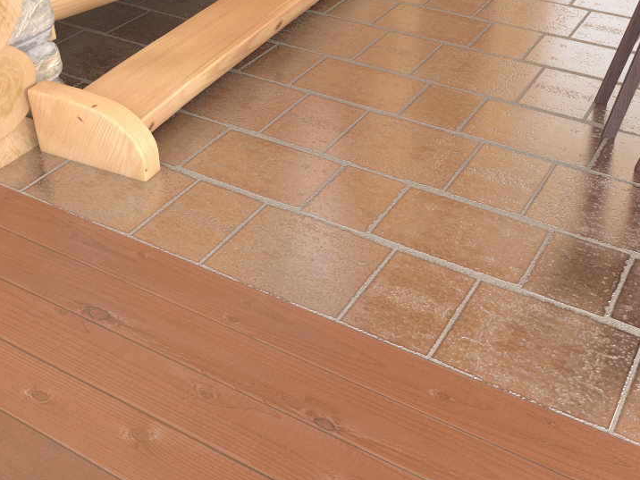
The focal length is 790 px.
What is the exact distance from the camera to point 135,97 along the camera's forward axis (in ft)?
10.1

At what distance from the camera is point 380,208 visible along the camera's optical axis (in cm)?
287

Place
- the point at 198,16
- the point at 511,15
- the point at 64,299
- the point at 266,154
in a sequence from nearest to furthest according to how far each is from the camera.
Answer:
the point at 64,299, the point at 266,154, the point at 198,16, the point at 511,15

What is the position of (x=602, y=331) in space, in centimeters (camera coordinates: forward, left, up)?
(239, -85, -27)

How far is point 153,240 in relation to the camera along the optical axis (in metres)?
2.69

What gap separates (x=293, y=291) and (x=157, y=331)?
44 cm

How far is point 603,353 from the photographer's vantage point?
2.32 metres

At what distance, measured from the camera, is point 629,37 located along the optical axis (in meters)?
3.33

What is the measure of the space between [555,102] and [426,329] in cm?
163

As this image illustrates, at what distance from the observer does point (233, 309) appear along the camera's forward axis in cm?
243

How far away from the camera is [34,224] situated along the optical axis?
2751 mm

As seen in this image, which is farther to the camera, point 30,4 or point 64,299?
point 30,4

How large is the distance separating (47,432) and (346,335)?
0.88 metres

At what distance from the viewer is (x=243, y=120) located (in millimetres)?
3367

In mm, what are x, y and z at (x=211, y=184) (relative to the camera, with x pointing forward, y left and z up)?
(2975, 408, 208)

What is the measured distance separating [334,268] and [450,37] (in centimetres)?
196

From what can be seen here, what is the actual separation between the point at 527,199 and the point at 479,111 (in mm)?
676

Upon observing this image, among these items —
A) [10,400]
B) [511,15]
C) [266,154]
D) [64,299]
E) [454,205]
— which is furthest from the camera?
[511,15]

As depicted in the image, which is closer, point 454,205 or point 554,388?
point 554,388

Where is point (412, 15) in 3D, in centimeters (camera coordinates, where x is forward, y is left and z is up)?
(430, -50, 120)

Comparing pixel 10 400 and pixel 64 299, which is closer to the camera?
pixel 10 400

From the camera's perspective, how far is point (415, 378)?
2.22 metres

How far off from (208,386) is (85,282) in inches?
24.4
